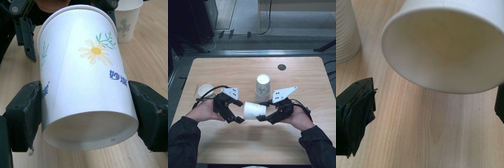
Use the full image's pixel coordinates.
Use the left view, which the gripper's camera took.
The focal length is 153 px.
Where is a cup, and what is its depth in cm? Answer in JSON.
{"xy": [85, 70], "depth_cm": 7.6}
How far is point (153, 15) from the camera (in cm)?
41.4
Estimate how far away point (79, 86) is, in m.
0.072
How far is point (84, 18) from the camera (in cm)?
9.2
